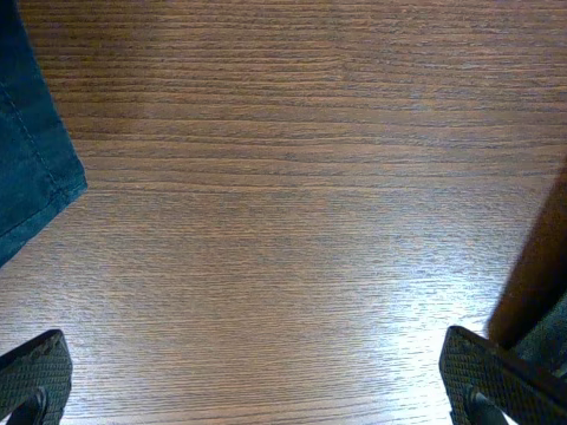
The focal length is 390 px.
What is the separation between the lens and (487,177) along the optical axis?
199 millimetres

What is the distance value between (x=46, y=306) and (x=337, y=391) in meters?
0.176

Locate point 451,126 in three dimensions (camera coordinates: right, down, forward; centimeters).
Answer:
(8.0, -4.1, 18.8)

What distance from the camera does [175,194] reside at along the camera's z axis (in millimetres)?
184

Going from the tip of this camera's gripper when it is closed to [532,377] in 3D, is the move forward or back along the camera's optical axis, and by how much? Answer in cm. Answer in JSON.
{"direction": "back", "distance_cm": 2.5}

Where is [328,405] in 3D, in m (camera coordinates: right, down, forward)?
(0.028, 0.121, 0.241)

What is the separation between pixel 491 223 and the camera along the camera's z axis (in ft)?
0.684

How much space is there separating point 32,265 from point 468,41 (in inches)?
9.27

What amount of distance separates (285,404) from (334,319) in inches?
2.65

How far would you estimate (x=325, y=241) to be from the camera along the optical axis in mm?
202

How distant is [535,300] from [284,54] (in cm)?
19.8

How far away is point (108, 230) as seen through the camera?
186 millimetres

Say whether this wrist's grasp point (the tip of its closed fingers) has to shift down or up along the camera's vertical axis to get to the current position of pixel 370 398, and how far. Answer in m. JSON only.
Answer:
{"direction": "down", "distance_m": 0.083}

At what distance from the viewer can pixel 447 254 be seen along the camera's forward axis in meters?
0.212

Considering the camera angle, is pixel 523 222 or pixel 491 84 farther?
pixel 523 222

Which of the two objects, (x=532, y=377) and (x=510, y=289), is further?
(x=510, y=289)

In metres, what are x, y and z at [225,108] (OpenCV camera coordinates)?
(-0.027, -0.047, 0.173)

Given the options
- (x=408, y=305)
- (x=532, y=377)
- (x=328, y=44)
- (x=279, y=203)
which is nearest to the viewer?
(x=532, y=377)

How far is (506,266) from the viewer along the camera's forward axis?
21.9 cm

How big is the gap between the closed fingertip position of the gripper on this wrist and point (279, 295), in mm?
116

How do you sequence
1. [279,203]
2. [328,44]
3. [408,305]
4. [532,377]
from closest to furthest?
[532,377], [328,44], [279,203], [408,305]

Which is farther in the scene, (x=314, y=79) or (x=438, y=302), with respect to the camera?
(x=438, y=302)

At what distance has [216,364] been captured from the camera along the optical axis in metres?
0.221

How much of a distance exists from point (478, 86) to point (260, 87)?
3.99 inches

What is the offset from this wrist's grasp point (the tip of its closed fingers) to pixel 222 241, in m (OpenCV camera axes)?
(-0.024, -0.019, 0.100)

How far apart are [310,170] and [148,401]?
6.66 inches

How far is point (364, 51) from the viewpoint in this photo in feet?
0.563
